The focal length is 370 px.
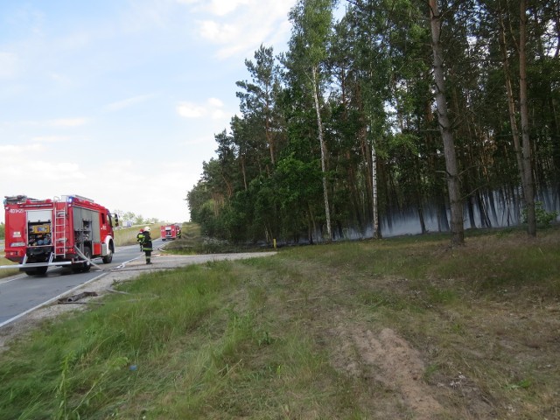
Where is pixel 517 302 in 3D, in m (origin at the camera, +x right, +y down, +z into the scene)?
(3.97, 1.54, 6.22)

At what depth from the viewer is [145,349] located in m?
5.33

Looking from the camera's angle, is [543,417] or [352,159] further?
[352,159]

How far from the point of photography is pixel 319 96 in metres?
29.4

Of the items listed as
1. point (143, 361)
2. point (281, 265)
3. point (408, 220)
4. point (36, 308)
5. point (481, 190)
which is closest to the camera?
point (143, 361)

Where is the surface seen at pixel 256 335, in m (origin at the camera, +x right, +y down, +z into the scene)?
(-0.34, 1.84, 5.44)

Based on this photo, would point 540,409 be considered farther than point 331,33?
No

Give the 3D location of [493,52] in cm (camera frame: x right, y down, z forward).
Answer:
(1012, -750, 1767)

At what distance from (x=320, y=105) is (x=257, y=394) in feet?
91.9

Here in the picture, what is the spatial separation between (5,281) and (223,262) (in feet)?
30.3

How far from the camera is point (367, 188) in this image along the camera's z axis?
3161cm

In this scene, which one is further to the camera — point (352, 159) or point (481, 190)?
point (352, 159)

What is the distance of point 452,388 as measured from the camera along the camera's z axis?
3.48 meters

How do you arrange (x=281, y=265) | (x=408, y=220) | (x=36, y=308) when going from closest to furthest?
(x=36, y=308) < (x=281, y=265) < (x=408, y=220)

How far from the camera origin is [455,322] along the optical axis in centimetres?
543

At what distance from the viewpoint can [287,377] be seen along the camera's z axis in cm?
404

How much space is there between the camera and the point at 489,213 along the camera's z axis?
25.6 meters

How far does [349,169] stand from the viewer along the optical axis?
1320 inches

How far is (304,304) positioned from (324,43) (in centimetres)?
2275

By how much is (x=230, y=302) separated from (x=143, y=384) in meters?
3.99

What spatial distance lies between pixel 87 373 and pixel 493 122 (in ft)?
77.8

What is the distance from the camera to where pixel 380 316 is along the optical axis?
581 centimetres

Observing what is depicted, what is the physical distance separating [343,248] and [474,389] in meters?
15.3
